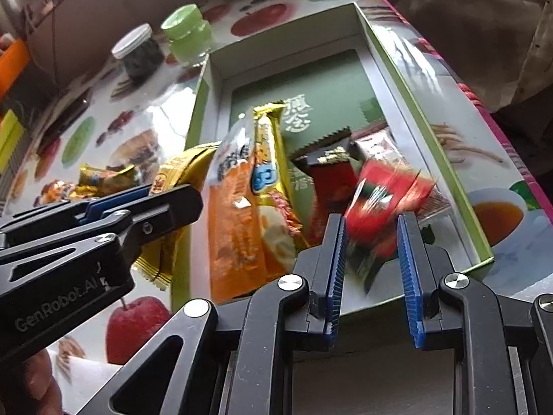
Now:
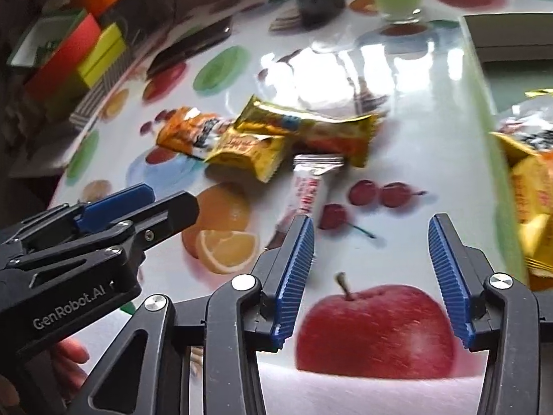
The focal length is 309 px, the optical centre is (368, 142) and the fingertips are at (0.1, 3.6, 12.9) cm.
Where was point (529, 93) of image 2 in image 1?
[245, 113]
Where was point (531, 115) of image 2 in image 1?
[238, 133]
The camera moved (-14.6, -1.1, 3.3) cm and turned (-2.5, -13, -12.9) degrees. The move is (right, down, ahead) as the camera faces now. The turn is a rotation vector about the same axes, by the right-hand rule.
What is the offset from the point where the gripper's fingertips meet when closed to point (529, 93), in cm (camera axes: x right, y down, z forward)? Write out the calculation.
Same point in image 1: (245, 113)
Lens distortion: too large to triangulate
Depth by eye ≈ 19.7 cm
Right of the camera ≈ 11.5 cm
Down from the camera ≈ -3.5 cm
Offset = (right, down, depth) - fingertips = (11.5, -3.5, 19.7) - (0.1, 3.6, 12.9) = (11.4, -7.1, 6.8) cm
Between the fingers? no
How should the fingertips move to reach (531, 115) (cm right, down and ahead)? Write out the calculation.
Same point in image 1: (238, 133)
Lens distortion: too large to triangulate
Depth by eye ≈ 18.2 cm
Right of the camera ≈ 10.6 cm
Down from the camera ≈ -1.8 cm
Offset = (right, down, depth) - fingertips = (10.6, -1.8, 18.2) - (0.1, 3.6, 12.9) = (10.5, -5.4, 5.3) cm
Between the fingers? no
